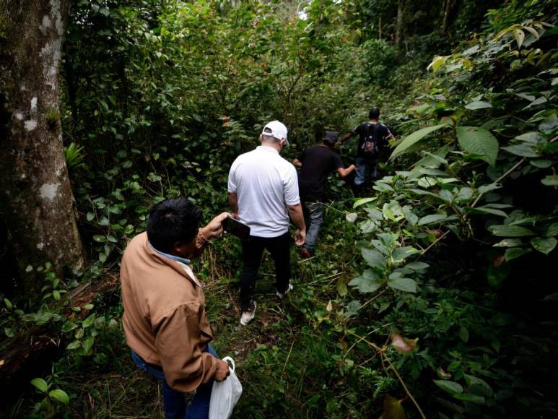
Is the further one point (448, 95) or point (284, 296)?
point (284, 296)

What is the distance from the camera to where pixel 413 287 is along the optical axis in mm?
1176

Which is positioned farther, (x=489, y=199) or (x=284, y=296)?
(x=284, y=296)

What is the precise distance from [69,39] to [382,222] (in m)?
3.78

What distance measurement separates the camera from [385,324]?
2285 mm

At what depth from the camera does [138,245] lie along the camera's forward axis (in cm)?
153

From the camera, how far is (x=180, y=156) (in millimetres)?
3996

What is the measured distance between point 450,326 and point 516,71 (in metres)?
1.97

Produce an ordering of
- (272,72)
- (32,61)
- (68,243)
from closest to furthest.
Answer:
1. (32,61)
2. (68,243)
3. (272,72)

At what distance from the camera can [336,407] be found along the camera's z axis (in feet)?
6.43

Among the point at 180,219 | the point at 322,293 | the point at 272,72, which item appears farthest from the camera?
the point at 272,72

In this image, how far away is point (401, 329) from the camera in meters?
2.07

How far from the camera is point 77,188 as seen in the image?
293 centimetres

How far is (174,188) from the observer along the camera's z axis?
382 centimetres

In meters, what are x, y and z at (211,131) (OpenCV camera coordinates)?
(-1.16, -1.35, 4.51)

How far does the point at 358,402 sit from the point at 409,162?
2522 millimetres

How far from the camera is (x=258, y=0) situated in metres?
4.05

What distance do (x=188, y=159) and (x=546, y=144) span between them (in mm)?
4250

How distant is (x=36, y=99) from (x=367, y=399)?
12.1 feet

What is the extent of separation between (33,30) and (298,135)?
12.7ft

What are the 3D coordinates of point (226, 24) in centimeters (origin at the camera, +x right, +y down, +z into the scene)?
(-84, -295, 417)

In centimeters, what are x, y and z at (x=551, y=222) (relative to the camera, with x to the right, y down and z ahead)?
(121, 6, 116)

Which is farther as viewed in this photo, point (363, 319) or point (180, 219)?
point (363, 319)
